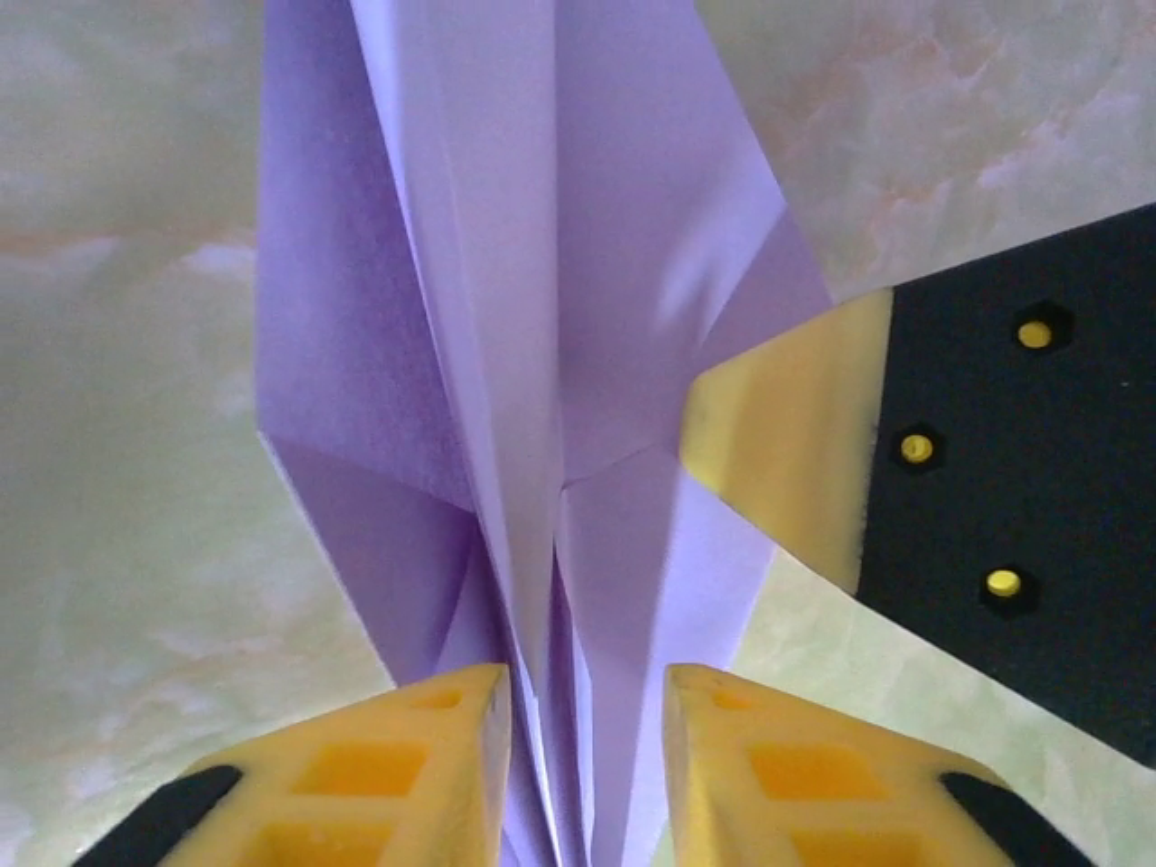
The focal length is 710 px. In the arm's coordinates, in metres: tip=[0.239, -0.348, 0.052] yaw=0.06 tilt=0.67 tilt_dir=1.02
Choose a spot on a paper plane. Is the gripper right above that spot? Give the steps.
Paper plane: at (526, 271)
Going straight down, the gripper lands at: (548, 630)
Gap right in the image ≈ -0.003 m
Gap up in the image ≈ 0.055 m
Image right, in the arm's axes = (cos(yaw), sin(yaw)) = (cos(0.06), sin(0.06)) = (0.998, 0.060)
Image up, in the arm's axes = (-sin(yaw), cos(yaw)) = (-0.060, 0.998)
Move = gap right · image right + gap up · image up = -0.003 · (0.998, 0.060) + 0.055 · (-0.060, 0.998) = (-0.006, 0.055) m
Goal = tip + move = (0.239, -0.348) + (-0.006, 0.055) = (0.233, -0.293) m
Length of the move = √((-0.006)² + 0.055²) = 0.055 m
Lined up (within 0.02 m)? 0.055 ≥ 0.02, so no
